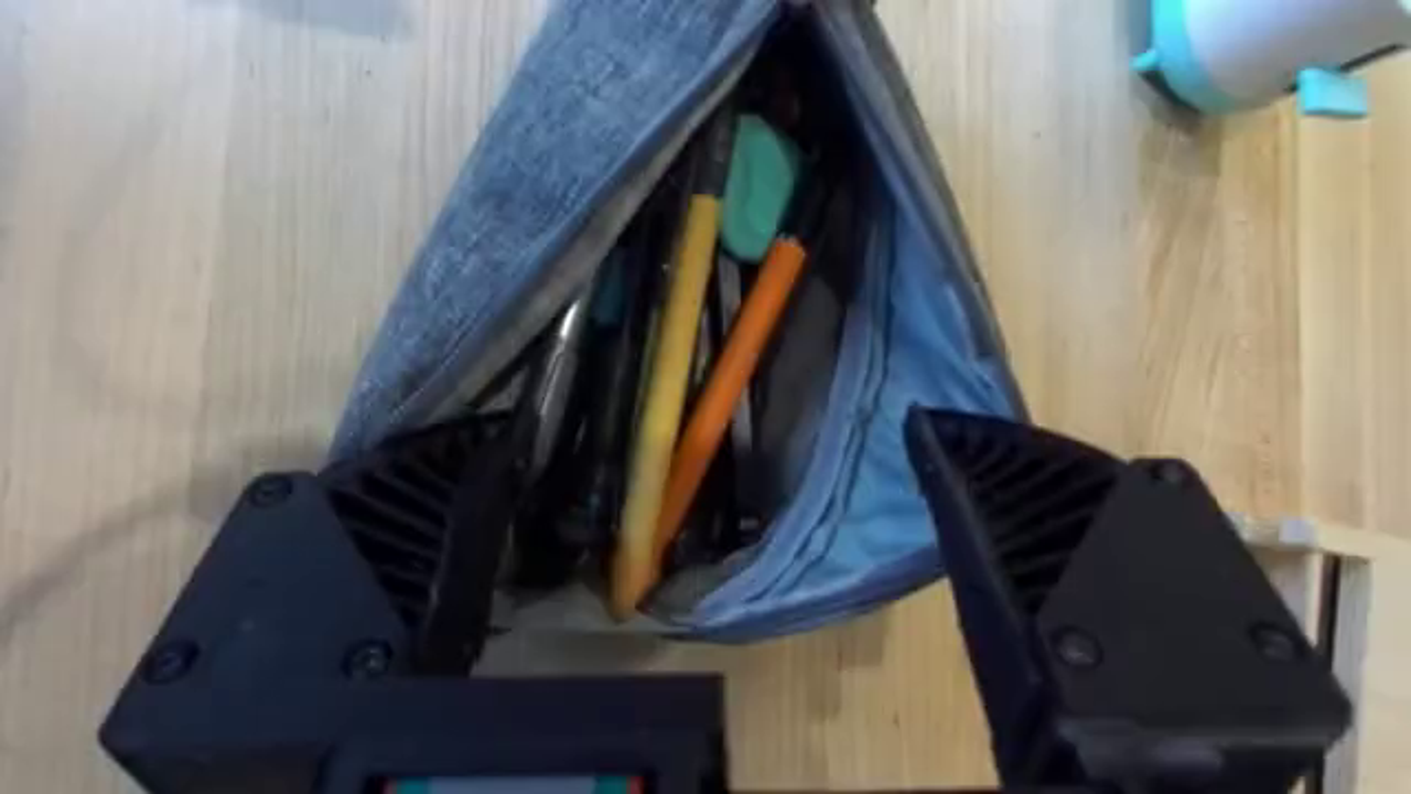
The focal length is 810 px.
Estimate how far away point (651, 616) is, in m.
0.225
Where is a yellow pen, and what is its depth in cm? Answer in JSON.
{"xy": [633, 561], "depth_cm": 22.1}
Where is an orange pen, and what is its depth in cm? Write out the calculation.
Pixel: (785, 256)
Edge pixels: (654, 534), (820, 186)
Size in the image = √((820 − 654)² + (534 − 186)²) = 386 px
Actual size ≈ 10.8 cm
Depth = focal length × actual size ÷ size in the image = 810 × 10.8 ÷ 386 = 22.7 cm
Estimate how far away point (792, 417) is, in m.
0.234
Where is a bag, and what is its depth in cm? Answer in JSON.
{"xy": [796, 585], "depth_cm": 22.4}
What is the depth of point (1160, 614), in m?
0.114
